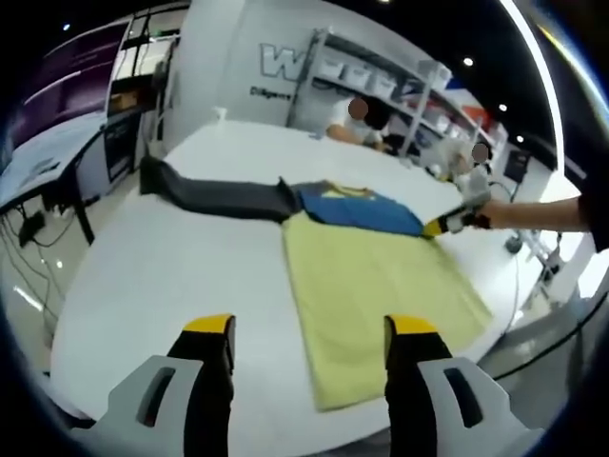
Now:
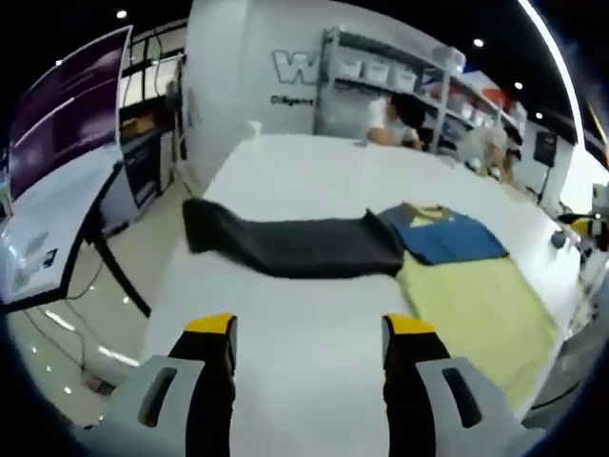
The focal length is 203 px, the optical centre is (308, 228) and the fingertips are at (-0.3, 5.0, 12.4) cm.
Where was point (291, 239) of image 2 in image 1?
[210, 191]
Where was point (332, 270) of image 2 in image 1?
[233, 212]
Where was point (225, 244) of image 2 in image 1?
[162, 189]
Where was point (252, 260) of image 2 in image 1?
[178, 200]
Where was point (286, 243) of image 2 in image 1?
[206, 193]
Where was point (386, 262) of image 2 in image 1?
[277, 212]
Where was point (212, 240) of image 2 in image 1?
[154, 187]
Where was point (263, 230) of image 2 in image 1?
[192, 184]
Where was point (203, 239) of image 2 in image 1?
[148, 186]
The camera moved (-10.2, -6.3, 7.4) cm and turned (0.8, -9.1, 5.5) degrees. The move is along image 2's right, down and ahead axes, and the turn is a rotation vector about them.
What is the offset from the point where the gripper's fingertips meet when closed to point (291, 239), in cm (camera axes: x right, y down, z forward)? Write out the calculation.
In image 1: (210, 191)
Lens distortion: too large to triangulate
Depth by eye ≈ 27.5 cm
Right of the camera = (x − centre x) × depth ÷ focal length = (291 − 308) × 27.5 ÷ 203 = -2.3 cm
Down from the camera = (y − centre y) × depth ÷ focal length = (239 − 228) × 27.5 ÷ 203 = 1.5 cm
Offset = (right, down, depth) − fingertips = (-2.3, 1.5, 27.5) − (-0.3, 5.0, 12.4) = (-2.0, -3.5, 15.1) cm
Would the fingertips close on that exact spot? no
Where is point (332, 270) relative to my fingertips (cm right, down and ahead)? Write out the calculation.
In image 1: (233, 212)
Lens distortion: too large to triangulate
Depth by eye ≈ 23.6 cm
Right of the camera = (x − centre x) × depth ÷ focal length = (332 − 308) × 23.6 ÷ 203 = 2.8 cm
Down from the camera = (y − centre y) × depth ÷ focal length = (270 − 228) × 23.6 ÷ 203 = 4.9 cm
Offset = (right, down, depth) − fingertips = (2.8, 4.9, 23.6) − (-0.3, 5.0, 12.4) = (3.1, -0.1, 11.2) cm
Would the fingertips close on that exact spot? no
